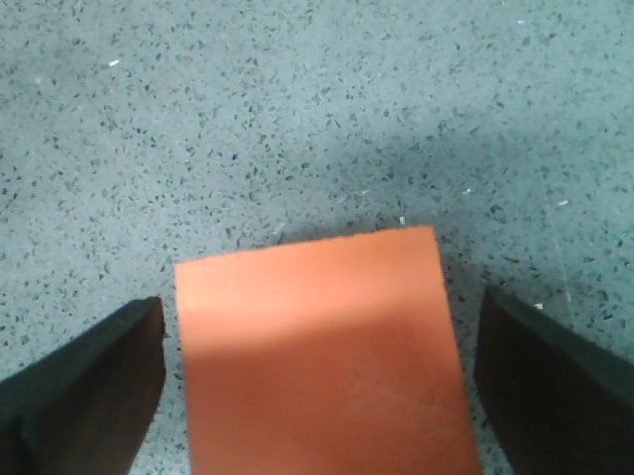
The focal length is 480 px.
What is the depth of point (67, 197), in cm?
18.1
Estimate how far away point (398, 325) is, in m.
0.10
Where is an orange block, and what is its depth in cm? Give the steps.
Position in the image: (320, 351)
Endpoints: (185, 376), (456, 349)
Span in the image = √((456 − 185)² + (376 − 349)²) = 272 px
Real span ≈ 5.7 cm
Distance = focal length × real span / span in the image = 480 × 5.7 / 272 = 10.1 cm
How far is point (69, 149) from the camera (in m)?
0.19
